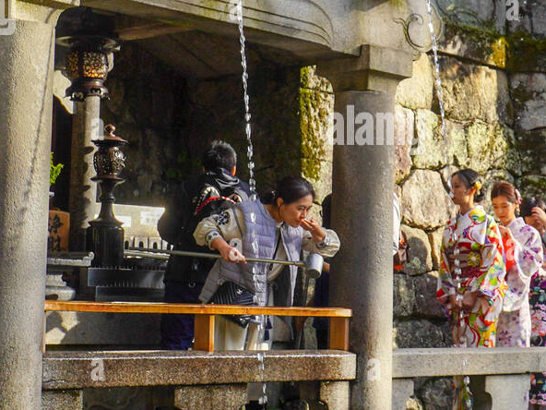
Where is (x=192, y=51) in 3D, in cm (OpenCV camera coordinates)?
(-63, -120, 924)

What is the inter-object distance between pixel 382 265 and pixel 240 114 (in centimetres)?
292

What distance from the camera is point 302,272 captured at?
28.8ft

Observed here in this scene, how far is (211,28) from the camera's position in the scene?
20.5 ft

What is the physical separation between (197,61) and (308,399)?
3699mm

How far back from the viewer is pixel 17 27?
208 inches

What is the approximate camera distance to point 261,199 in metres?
7.92

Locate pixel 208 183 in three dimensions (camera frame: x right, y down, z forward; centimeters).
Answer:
(-38, -13, 704)

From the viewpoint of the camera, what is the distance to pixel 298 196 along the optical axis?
700 cm

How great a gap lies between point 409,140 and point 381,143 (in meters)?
3.43

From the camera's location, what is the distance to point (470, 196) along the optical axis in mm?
8456

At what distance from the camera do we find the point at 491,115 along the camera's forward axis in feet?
36.8

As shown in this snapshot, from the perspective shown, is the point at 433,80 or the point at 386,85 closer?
the point at 386,85

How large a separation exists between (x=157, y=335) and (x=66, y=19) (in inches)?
92.3

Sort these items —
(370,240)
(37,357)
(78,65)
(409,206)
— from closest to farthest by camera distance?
(37,357)
(370,240)
(78,65)
(409,206)

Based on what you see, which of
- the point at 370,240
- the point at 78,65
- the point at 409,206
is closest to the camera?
the point at 370,240

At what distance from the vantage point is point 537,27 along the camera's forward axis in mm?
11646

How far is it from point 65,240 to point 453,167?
3.71 metres

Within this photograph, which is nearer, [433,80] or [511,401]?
[511,401]

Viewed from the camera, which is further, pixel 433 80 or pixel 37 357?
pixel 433 80

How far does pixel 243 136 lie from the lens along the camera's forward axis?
9.29m

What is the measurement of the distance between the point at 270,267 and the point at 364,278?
0.70 m

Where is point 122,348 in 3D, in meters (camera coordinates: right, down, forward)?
(-1.00, 0.96, 8.03)
